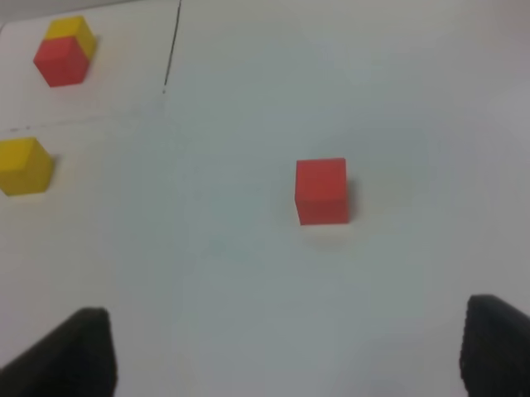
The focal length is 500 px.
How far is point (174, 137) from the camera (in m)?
0.515
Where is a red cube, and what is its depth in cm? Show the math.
Pixel: (322, 190)
Edges: (320, 159), (323, 224)
Apparent size = √((323 - 320)² + (224 - 159)²) = 65 px
Real size ≈ 5.4 cm
Distance from the camera = focal length · real size / apparent size = 500 · 5.4 / 65 = 41.5 cm
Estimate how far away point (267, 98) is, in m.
0.530
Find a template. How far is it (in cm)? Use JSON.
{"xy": [63, 51], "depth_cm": 57.1}
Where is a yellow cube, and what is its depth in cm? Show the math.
Pixel: (25, 165)
Edges: (27, 137), (27, 193)
Apparent size = 193 - 137 = 56 px
Real size ≈ 5.4 cm
Distance from the camera = focal length · real size / apparent size = 500 · 5.4 / 56 = 48.2 cm
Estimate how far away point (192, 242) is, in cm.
43.1
